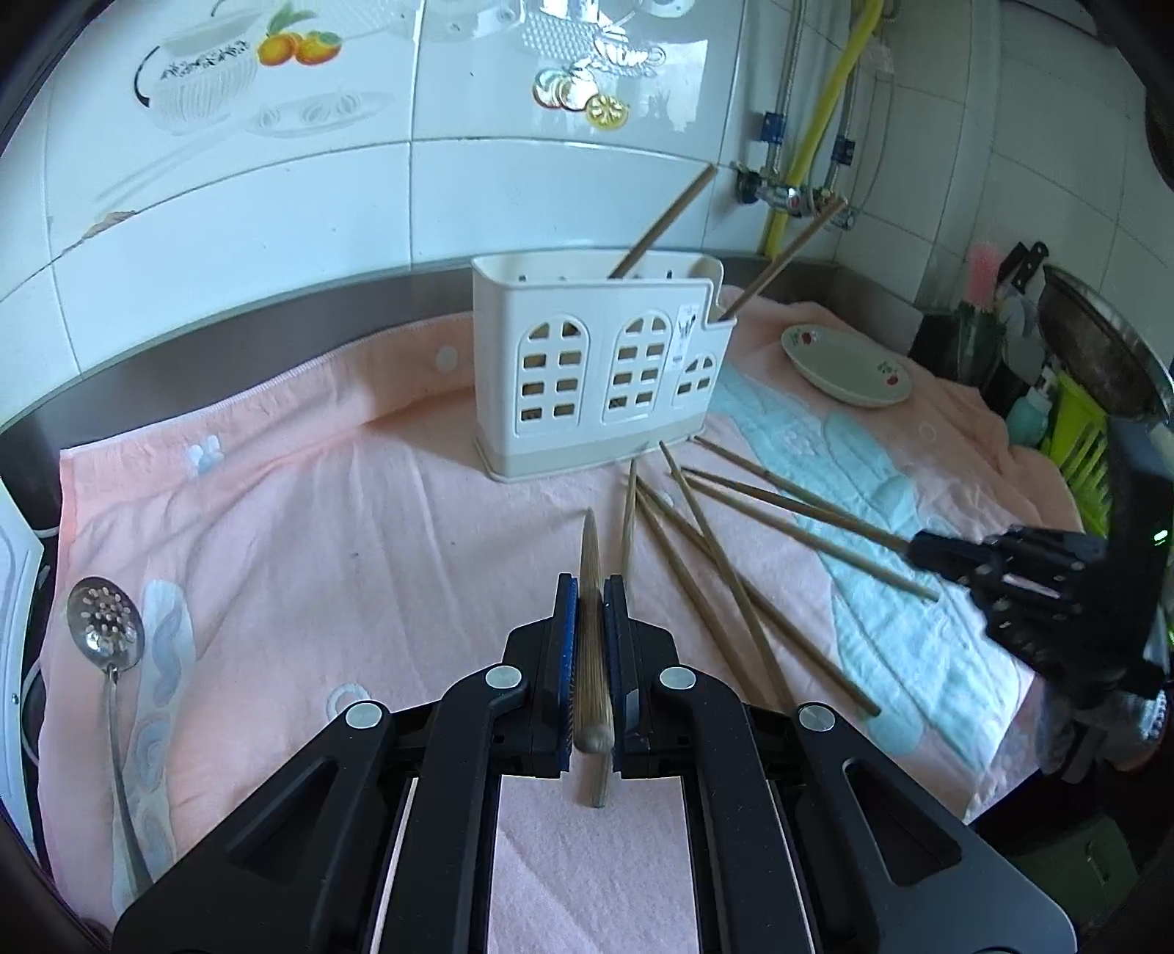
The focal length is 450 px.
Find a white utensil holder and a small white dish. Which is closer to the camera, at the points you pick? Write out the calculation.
White utensil holder: at (598, 366), depth ≈ 27.7 cm
Small white dish: at (842, 362), depth ≈ 52.4 cm
Depths: 27.7 < 52.4
Closer to the camera: white utensil holder
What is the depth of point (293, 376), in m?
0.290
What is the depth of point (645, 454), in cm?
35.0
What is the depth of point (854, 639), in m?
0.239
